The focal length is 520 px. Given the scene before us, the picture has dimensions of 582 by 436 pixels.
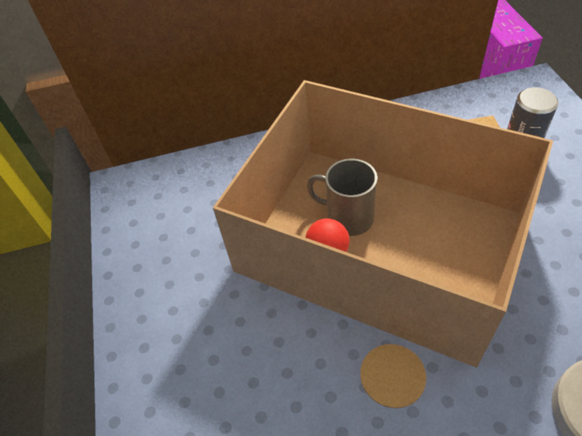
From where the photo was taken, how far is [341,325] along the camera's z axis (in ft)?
2.60

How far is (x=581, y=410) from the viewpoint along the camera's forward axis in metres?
0.66

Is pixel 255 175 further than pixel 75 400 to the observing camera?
Yes

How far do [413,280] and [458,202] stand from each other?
1.065 feet

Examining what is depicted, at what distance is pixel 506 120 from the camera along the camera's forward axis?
102.9 cm

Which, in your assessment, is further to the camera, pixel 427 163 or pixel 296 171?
pixel 296 171

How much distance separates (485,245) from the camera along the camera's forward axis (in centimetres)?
85.4

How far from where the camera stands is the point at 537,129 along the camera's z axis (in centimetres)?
89.4

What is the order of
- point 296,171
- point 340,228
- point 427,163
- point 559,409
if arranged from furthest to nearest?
1. point 296,171
2. point 427,163
3. point 340,228
4. point 559,409

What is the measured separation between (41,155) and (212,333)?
1360mm

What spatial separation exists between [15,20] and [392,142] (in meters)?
1.20

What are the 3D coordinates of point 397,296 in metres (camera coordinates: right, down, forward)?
(0.140, 0.103, 0.686)

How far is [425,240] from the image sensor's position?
2.851ft

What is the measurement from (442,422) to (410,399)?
0.05 m

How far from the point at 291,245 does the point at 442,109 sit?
0.53 meters

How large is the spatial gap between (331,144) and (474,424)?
525 mm

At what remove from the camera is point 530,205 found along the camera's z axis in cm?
71.0

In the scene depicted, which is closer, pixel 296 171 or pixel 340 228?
pixel 340 228

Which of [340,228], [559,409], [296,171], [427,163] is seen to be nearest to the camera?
[559,409]

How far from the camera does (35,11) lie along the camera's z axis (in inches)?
39.70

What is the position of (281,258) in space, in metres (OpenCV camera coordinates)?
(-0.014, 0.058, 0.754)

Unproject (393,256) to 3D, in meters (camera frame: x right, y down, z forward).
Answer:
(0.167, 0.064, 0.855)

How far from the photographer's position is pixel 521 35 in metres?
2.08
